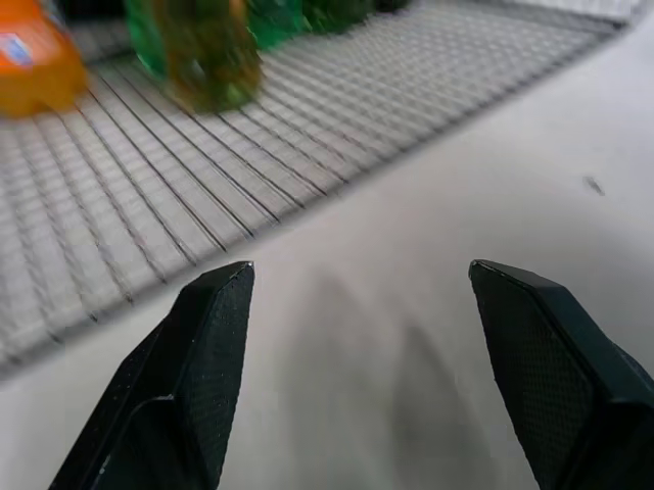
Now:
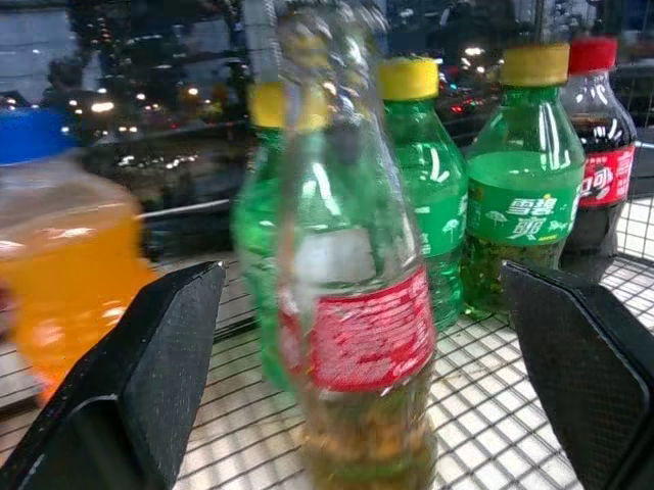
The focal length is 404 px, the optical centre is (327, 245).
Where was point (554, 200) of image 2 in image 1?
out of view
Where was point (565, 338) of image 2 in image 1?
on the gripper
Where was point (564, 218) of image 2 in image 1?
out of view
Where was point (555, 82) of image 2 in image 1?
out of view
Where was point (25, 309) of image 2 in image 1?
out of view
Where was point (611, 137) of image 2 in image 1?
out of view
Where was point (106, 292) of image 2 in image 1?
out of view
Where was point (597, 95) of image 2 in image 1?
out of view
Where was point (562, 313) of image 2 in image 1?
on the gripper
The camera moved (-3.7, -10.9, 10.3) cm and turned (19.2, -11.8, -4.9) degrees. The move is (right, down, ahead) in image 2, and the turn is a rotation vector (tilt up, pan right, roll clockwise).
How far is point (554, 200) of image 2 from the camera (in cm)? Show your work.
Match in image 1: out of view, so can't triangulate
Depth: about 20.7 cm
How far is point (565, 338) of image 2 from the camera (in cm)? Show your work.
Match in image 1: it moves with the camera, so can't triangulate
Depth: about 7.5 cm
